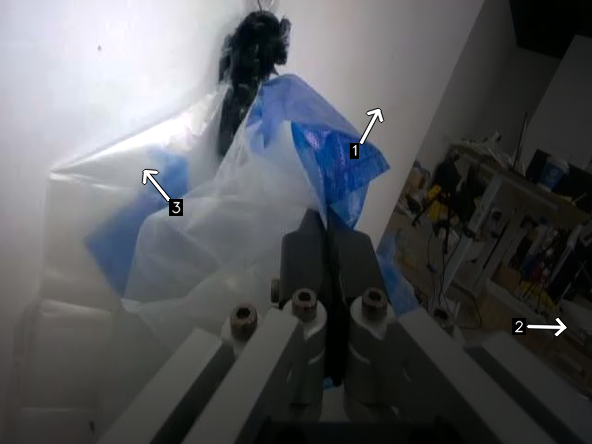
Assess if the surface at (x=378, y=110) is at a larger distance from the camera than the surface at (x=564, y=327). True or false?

False.

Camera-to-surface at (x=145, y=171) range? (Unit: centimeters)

27 cm.

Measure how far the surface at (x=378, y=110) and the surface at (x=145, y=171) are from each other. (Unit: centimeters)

39 cm.

